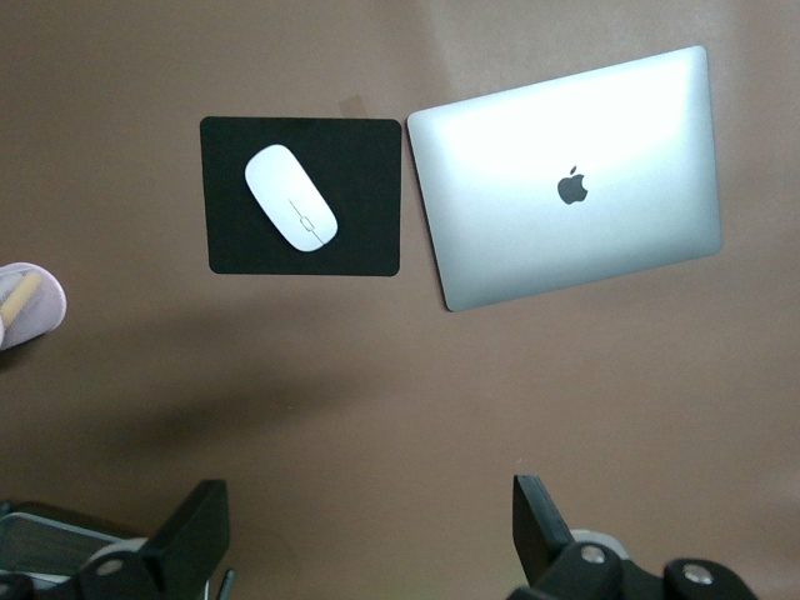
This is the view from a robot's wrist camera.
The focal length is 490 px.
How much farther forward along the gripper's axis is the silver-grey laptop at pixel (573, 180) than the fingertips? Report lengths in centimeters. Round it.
35
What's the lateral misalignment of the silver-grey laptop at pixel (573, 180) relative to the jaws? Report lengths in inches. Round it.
7 to the right
